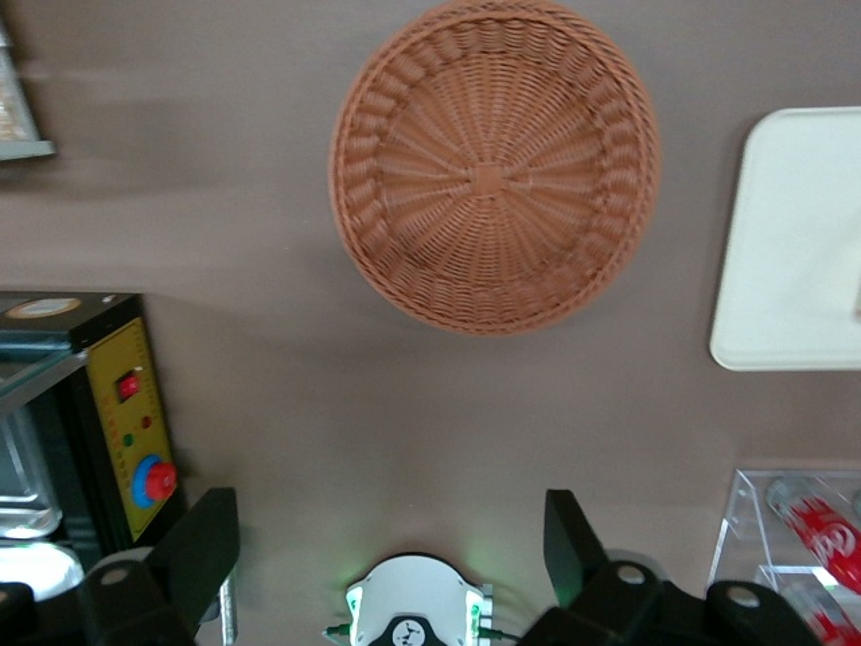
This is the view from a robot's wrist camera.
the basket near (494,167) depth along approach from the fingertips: 36.8 cm
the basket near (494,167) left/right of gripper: right
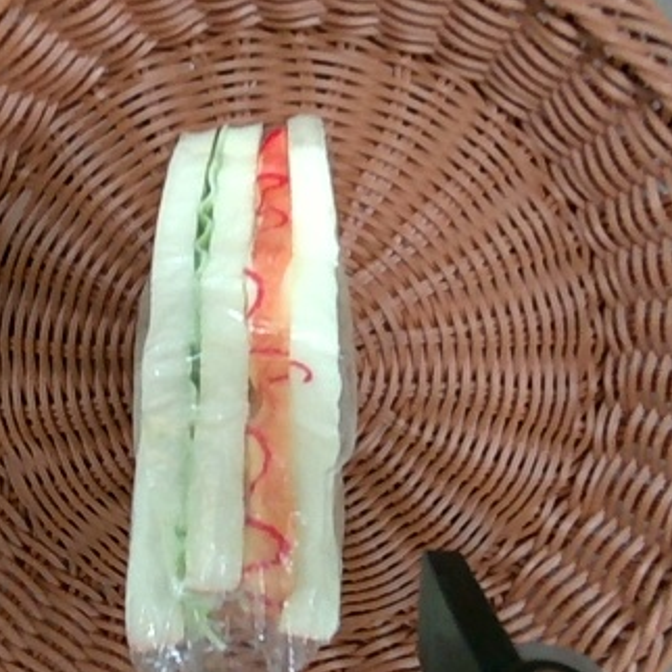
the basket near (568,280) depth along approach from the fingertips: 11.6 cm
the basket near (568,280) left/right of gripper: right
